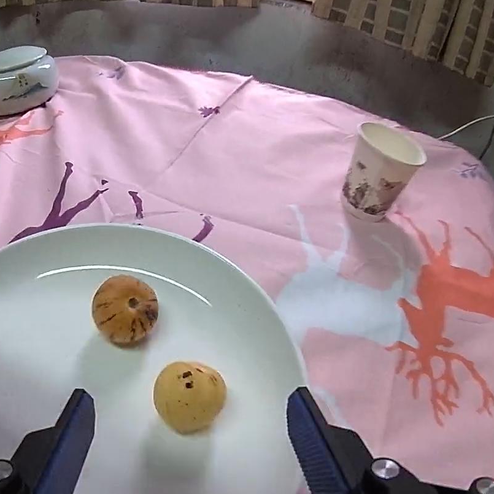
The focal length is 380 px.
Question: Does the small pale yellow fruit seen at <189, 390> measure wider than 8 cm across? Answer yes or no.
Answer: no

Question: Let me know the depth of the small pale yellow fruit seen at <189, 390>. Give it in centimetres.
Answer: approximately 19.0 cm

